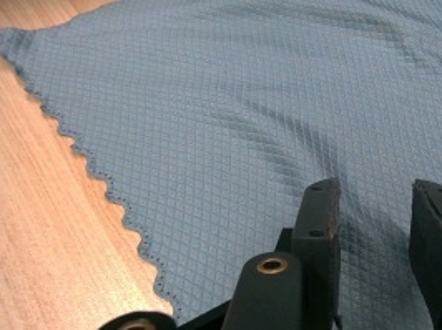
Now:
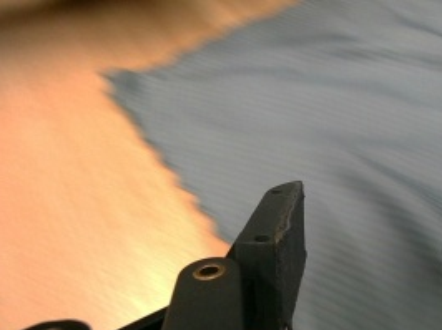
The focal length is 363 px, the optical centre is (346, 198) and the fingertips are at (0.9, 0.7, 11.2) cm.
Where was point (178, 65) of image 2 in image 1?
[71, 23]
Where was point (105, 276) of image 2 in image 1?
out of view
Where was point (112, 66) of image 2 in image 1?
[6, 26]
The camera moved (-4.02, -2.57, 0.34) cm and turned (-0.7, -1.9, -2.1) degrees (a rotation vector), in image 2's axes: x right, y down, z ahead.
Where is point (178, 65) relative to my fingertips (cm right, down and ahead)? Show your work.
Same point in image 1: (71, 23)
Lens distortion: small
Without the rotation = (71, 23) rotated by (0.7, 1.9, 2.1) degrees = (94, 12)
Shift in x = 94 - 178 = -84 px
Pixels from centre = 94 - 346 = -252 px
Depth = (focal length * move right - pixels from centre * move ahead) / shift = (363 * (-4.02) - (-252) * 0.34) / (-84) = (-1459.26 - (-85.68)) / (-84) = -1373.58 / (-84) = 16.4 cm
Right of the camera = (x - centre x) * depth / focal length = (178 - 346) * 16.4 / 363 = -7.6 cm
Down from the camera = (y - centre y) * depth / focal length = (65 - 198) * 16.4 / 363 = -6.0 cm
From the fingertips = (right, down, depth) - fingertips = (-7.6, -6.0, 16.4) - (0.9, 0.7, 11.2) = (-8.5, -6.7, 5.2) cm
Would the fingertips close on that exact spot? no
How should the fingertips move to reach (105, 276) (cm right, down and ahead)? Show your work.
Same point in image 1: out of view, so can't triangulate
Depth by eye: about 11.7 cm
Right of the camera = (x - centre x) * depth / focal length = (105 - 346) * 11.7 / 363 = -7.8 cm
Down from the camera = (y - centre y) * depth / focal length = (276 - 198) * 11.7 / 363 = 2.5 cm
From the fingertips = (right, down, depth) - fingertips = (-7.8, 2.5, 11.7) - (0.9, 0.7, 11.2) = (-8.7, 1.8, 0.5) cm
Would the fingertips close on that exact spot? no
